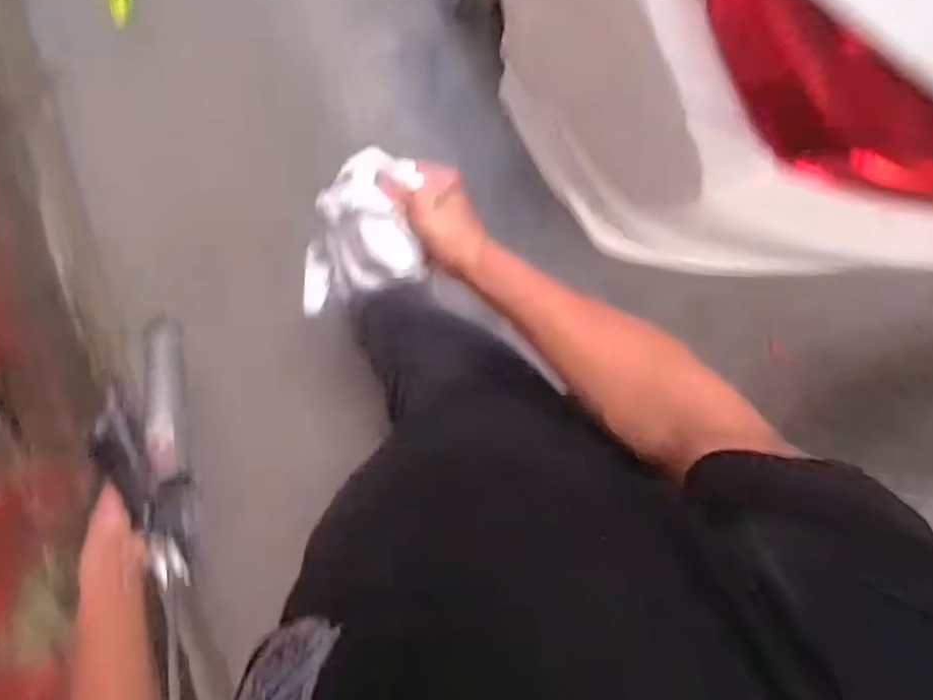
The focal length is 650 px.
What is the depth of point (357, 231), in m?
0.635
